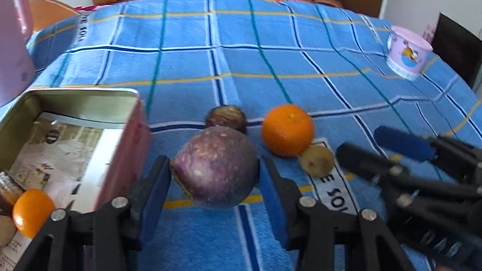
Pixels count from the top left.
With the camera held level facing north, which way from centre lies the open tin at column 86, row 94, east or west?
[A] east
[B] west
B
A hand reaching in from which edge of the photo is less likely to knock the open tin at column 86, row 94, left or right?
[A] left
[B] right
B
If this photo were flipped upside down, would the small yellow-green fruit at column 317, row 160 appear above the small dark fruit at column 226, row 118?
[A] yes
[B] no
A
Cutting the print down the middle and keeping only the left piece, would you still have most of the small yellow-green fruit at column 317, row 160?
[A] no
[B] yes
A
